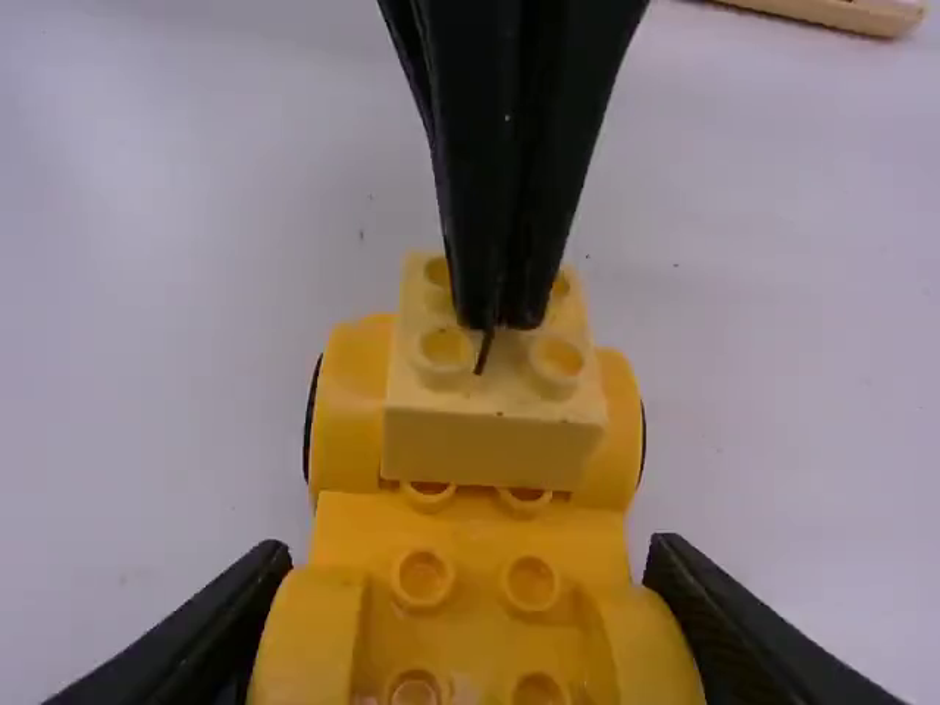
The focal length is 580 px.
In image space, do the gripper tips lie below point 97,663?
no

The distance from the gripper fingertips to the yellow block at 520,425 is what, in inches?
1.1 in

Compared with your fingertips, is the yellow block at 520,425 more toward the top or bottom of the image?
top

